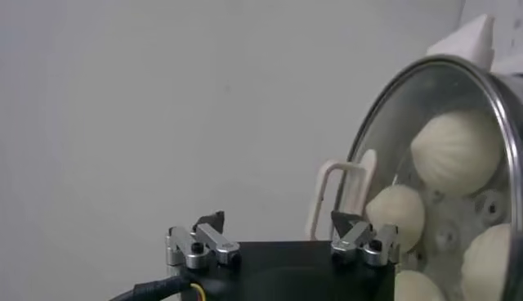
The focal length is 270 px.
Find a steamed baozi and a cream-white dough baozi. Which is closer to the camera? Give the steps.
Steamed baozi: at (485, 257), depth ≈ 15.5 cm
Cream-white dough baozi: at (456, 143), depth ≈ 22.2 cm
Comparison: 15.5 < 22.2
Closer: steamed baozi
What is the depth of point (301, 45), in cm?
58.1
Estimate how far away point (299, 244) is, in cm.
17.6
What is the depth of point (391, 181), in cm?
36.1
